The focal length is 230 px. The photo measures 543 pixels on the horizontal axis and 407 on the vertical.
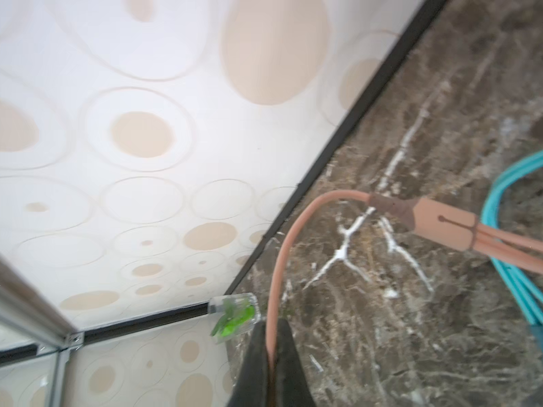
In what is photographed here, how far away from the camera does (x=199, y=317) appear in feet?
2.565

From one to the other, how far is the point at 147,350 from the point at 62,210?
1.892 feet

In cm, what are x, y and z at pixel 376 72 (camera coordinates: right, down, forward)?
(11.1, -12.9, 23.9)

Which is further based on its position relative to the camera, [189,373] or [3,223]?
[189,373]

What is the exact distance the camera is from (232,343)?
64.8 cm

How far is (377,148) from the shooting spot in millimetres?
224

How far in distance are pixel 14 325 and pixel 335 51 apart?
63.6cm

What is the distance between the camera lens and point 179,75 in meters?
0.204

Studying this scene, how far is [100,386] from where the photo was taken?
60.4 cm

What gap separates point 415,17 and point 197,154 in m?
0.253

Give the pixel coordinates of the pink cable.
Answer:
[278, 274]

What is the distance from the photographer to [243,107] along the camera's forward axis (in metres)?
0.248

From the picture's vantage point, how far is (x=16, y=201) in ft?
0.824

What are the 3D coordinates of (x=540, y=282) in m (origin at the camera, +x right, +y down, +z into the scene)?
(0.157, 0.043, 0.133)

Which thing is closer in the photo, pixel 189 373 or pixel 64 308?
pixel 64 308

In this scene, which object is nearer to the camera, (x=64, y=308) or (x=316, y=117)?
(x=316, y=117)

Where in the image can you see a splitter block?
(440,226)

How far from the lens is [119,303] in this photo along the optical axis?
1.863 ft

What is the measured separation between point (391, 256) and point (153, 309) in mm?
710
